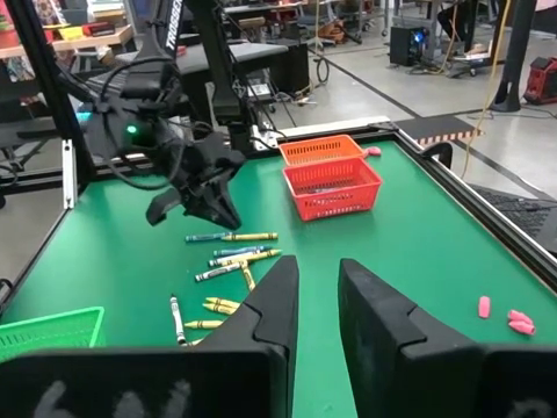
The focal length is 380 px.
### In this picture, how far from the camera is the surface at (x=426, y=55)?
Around 432.6 cm.

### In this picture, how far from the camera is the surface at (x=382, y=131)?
Around 92.7 cm.

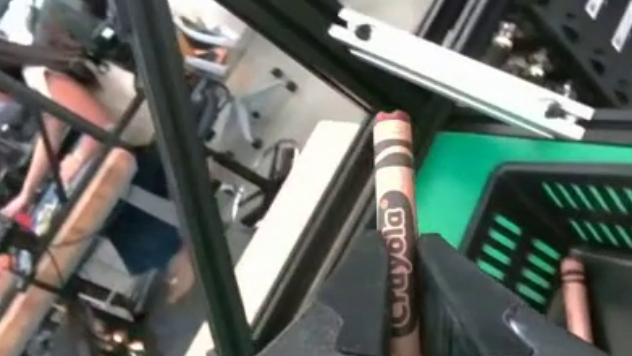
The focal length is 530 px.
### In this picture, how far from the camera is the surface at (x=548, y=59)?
Around 38.6 cm.

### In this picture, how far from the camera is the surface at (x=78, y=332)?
Around 178.2 cm.

